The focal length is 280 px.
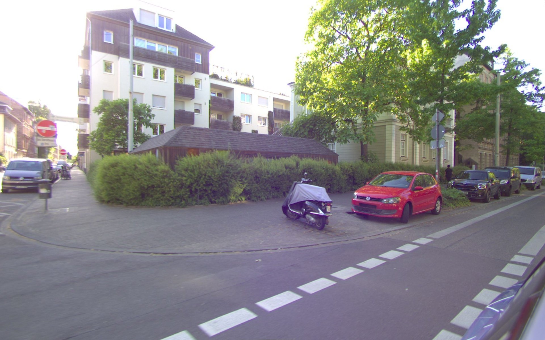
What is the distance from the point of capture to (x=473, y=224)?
7.64 m

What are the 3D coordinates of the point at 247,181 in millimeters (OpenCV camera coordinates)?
(-792, 518, 10426)

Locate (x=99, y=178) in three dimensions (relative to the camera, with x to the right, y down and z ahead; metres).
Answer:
(-6.02, 0.39, 10.02)

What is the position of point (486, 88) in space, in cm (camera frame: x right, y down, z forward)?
(850, -296, 1103)

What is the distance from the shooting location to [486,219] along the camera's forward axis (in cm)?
836

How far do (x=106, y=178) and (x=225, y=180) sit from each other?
169 inches

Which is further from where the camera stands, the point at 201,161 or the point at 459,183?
the point at 459,183

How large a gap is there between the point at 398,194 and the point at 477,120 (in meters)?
19.7

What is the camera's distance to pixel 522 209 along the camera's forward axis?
10.7m

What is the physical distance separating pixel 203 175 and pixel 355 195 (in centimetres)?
492

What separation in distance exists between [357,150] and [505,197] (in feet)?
33.8

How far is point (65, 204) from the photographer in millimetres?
10640

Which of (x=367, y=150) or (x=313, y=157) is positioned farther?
(x=367, y=150)

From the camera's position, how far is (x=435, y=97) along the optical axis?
1199 cm

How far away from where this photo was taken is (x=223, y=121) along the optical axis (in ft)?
119

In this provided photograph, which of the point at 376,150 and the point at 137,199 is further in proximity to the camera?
the point at 376,150

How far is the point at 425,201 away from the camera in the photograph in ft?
29.0

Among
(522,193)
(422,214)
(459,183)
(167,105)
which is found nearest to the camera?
(422,214)

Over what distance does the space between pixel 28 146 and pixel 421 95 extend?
331 feet

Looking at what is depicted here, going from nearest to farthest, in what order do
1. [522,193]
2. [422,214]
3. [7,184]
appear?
[422,214], [7,184], [522,193]

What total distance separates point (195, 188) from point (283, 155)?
5.28 metres

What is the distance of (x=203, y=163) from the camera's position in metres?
9.60

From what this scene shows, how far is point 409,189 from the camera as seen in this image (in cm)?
825
